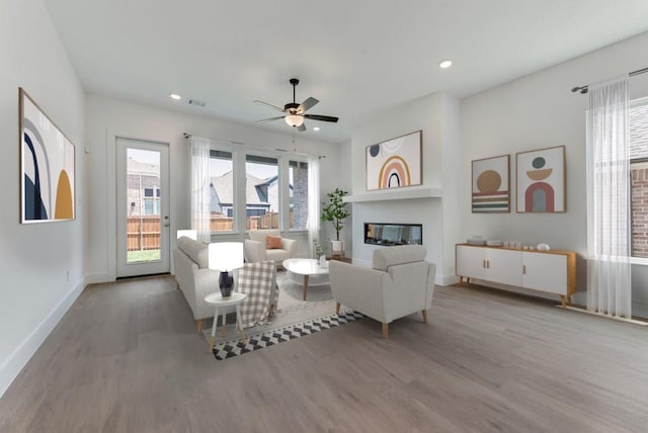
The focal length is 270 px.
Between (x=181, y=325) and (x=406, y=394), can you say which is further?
(x=181, y=325)

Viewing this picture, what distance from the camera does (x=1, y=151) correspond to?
1814 mm

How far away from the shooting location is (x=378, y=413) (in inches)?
62.4

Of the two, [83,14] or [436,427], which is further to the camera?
[83,14]

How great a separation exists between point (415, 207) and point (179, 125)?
475cm

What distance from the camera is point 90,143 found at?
177 inches

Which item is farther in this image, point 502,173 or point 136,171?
point 136,171

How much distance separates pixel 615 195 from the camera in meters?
3.05

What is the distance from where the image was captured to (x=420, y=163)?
4695 millimetres

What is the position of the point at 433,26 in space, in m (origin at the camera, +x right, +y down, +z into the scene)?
(1.15, -1.99, 2.85)

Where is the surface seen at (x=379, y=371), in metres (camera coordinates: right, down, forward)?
(0.41, 1.15, 2.00)

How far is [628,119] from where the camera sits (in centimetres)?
299

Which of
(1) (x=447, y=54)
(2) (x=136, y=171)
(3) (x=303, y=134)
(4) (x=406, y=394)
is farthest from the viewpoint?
(3) (x=303, y=134)

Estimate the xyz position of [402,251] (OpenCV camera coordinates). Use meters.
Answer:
(0.78, 0.35, 2.71)

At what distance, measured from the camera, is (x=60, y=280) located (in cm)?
307

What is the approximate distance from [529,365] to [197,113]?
611cm

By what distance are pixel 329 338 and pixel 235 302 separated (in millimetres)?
931

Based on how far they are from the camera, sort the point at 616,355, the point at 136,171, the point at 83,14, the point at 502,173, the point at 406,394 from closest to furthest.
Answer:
the point at 406,394
the point at 616,355
the point at 83,14
the point at 502,173
the point at 136,171

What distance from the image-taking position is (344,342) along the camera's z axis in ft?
8.10

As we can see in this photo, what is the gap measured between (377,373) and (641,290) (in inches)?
132

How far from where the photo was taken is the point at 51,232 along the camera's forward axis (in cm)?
272

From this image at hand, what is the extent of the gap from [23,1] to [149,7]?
0.88 metres

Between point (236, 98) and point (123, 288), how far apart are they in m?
3.55
